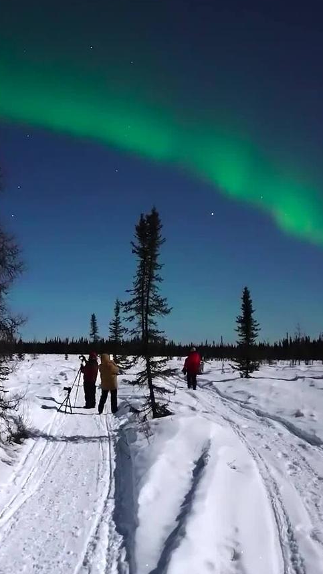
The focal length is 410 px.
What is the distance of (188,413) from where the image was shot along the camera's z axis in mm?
13615

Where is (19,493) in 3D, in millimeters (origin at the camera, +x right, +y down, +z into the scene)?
(-2511, 3663, 7007)

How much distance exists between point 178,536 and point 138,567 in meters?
0.70

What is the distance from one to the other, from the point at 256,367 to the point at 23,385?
1880 cm

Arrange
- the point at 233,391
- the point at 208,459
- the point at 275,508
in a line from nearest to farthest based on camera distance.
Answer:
the point at 275,508 < the point at 208,459 < the point at 233,391

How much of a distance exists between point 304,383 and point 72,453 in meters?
16.0

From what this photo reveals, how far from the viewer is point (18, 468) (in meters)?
8.48

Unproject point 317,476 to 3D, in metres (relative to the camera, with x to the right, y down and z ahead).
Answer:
(2.86, 3.49, 7.51)

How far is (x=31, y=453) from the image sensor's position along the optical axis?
31.5 feet

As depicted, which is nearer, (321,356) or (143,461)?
(143,461)

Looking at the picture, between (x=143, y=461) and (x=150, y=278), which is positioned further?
(x=150, y=278)

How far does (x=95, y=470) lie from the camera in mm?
8432

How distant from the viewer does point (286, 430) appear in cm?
1162

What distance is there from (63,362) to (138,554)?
43451mm

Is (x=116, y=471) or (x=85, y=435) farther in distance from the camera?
(x=85, y=435)

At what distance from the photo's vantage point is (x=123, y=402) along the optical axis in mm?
17062

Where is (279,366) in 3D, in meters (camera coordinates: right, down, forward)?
(14.68, 10.05, 51.28)

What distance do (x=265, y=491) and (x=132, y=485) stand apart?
232cm

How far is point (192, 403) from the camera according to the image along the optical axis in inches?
660

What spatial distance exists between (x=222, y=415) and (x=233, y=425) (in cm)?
180

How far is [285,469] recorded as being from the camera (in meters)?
7.91

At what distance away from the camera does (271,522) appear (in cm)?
562

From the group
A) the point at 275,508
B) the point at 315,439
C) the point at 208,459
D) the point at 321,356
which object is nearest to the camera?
the point at 275,508
